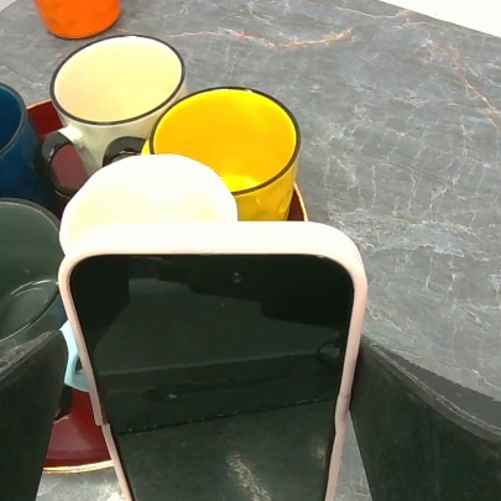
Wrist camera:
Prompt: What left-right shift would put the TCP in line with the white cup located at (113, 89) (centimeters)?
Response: Left: 6.6 centimeters

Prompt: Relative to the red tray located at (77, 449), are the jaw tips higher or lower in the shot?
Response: Higher

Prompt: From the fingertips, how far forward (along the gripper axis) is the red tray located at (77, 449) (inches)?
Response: Approx. 0.9 inches

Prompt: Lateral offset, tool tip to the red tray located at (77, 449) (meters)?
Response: Left: 0.073 meters

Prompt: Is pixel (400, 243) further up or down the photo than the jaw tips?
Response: Up

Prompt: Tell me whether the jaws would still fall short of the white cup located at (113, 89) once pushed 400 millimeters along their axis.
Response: No

